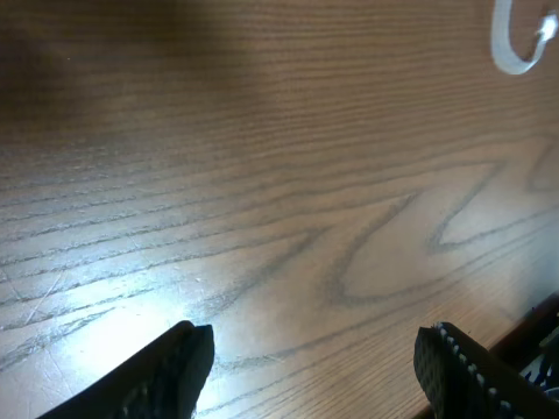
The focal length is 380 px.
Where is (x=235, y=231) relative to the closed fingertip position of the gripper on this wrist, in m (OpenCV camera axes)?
(-0.030, -0.023, 0.097)

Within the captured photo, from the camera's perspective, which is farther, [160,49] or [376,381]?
[376,381]

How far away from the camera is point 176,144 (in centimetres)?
16.9

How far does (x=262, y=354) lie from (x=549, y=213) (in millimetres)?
336

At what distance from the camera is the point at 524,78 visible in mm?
294

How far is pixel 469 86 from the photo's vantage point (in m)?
0.261

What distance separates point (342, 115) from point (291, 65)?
0.041 metres

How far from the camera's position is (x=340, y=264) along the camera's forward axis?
23.3 cm

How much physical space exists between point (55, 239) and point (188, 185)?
5.5cm

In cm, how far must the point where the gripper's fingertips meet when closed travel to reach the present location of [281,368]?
14.5

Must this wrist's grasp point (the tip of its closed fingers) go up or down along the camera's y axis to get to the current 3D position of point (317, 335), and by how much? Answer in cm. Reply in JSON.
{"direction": "down", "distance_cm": 4.5}

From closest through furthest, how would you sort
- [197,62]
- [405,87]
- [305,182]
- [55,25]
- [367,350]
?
[55,25], [197,62], [305,182], [405,87], [367,350]

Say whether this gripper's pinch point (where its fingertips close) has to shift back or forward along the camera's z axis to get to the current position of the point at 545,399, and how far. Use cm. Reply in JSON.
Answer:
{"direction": "back", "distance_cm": 4.0}

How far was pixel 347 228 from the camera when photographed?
0.230 metres

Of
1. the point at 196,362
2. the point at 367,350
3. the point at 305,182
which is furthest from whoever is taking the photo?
the point at 367,350

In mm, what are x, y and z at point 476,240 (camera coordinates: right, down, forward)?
(168, 26, 307)

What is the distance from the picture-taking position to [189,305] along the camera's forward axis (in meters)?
0.188

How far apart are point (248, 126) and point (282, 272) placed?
0.082m

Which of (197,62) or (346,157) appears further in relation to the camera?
(346,157)

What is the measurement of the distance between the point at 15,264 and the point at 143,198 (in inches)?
2.00

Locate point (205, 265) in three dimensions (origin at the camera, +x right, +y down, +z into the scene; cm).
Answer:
(-3.5, 2.7, 18.8)

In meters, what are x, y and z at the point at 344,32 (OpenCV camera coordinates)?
(0.035, -0.095, 0.199)

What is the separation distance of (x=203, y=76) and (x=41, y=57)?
5.8 cm

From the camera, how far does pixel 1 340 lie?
153mm

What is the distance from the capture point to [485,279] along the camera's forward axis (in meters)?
0.328

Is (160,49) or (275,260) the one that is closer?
(160,49)

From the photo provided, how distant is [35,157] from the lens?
145mm
